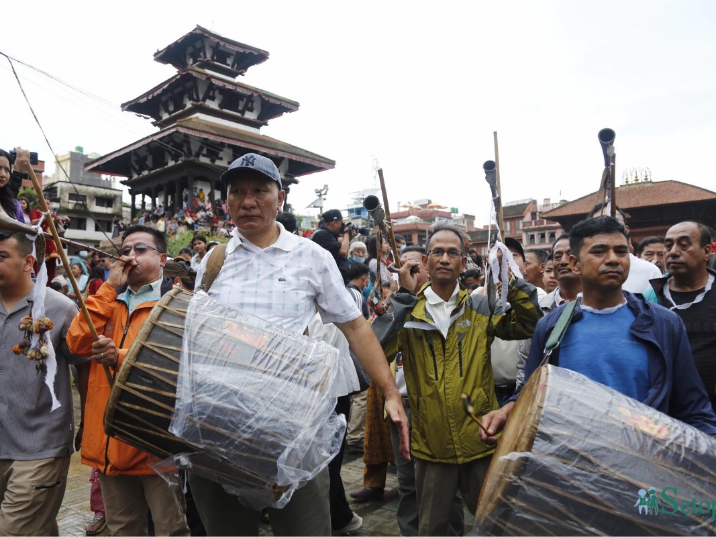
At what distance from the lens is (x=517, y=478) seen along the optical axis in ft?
5.45

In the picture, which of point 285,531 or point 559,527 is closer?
point 559,527

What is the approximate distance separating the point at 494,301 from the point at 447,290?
1.03 feet

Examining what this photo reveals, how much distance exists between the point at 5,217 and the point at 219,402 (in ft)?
4.09

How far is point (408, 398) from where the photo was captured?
3.40 m

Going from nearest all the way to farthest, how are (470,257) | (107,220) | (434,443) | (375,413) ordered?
1. (434,443)
2. (375,413)
3. (470,257)
4. (107,220)

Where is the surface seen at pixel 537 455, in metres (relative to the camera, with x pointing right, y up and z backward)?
(0.57, -0.59, -1.66)

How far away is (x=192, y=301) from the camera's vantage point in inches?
82.8

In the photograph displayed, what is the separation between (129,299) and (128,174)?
88.0 ft

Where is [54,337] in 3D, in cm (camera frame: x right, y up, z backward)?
(-181, -41, -316)

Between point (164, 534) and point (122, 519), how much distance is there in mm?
250

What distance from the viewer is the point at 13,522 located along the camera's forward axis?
277 cm

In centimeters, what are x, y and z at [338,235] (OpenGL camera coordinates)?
(-24, 40, -652)

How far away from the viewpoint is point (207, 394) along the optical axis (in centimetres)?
186

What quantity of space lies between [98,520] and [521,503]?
3797mm

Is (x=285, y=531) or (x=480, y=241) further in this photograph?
(x=480, y=241)

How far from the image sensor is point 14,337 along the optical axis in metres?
3.10

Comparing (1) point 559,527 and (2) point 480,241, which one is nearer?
(1) point 559,527

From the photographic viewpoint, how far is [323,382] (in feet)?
6.55

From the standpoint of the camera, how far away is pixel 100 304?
2.98 m

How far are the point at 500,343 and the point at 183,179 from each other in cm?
2225

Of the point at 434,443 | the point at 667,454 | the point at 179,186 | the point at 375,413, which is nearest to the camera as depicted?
the point at 667,454

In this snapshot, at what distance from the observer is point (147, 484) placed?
2957 millimetres
